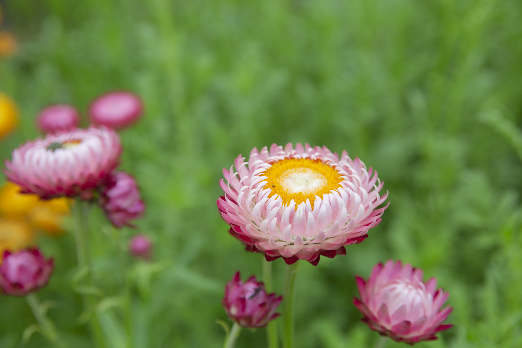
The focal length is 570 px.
Measured across, the small pink bud at <249, 302> comes to 20 mm.
The span of the closed pink bud at <402, 303> along its longest direction is 36 mm.
Comparing the yellow flower center at <301, 180> and the layered petal rosette at <300, 202>, the one that measures more along its longest axis is the layered petal rosette.
